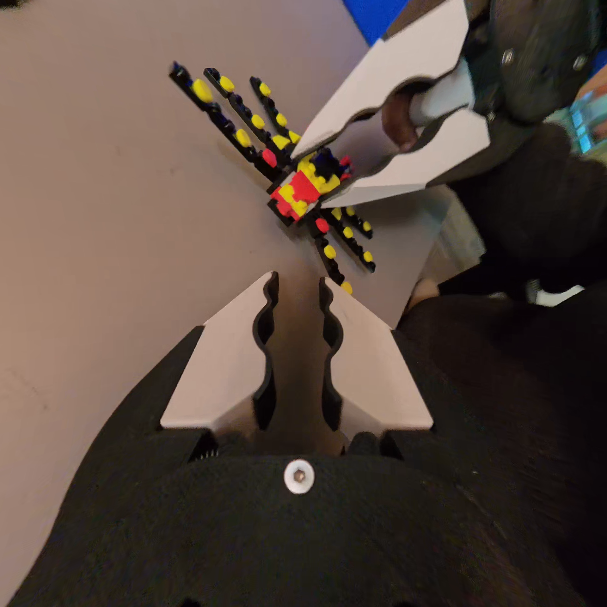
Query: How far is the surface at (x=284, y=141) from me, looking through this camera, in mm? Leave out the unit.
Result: 149
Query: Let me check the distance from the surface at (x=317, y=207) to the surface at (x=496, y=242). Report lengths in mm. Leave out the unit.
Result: 263
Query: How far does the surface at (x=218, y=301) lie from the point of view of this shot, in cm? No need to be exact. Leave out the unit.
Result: 14
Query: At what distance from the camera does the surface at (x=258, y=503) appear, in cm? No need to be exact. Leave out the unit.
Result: 5
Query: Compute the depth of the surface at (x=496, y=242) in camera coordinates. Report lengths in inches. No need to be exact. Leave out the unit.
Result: 12
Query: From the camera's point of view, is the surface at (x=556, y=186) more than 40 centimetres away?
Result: No.
